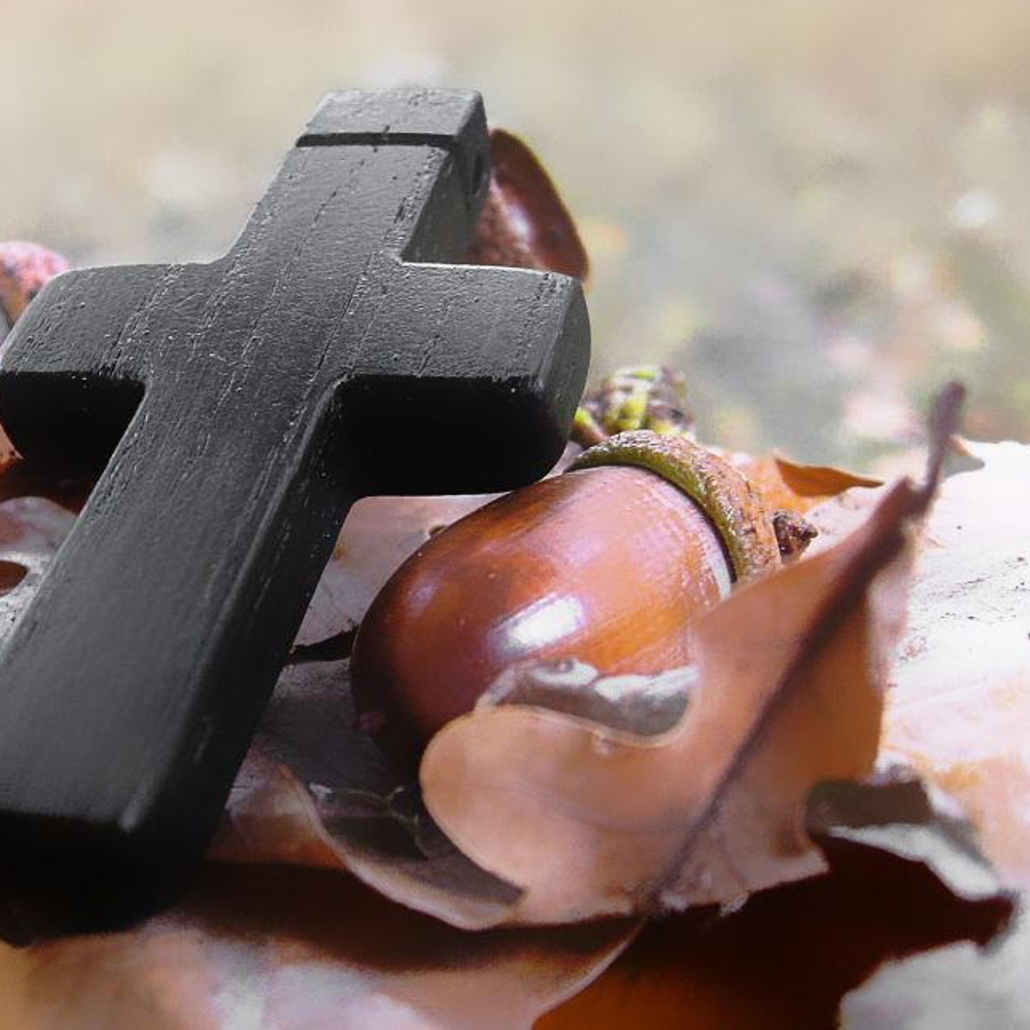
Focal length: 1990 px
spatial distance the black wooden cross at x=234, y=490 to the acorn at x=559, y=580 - 2 centimetres
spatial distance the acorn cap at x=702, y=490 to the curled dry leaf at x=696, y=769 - 3 centimetres
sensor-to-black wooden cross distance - 12 centimetres
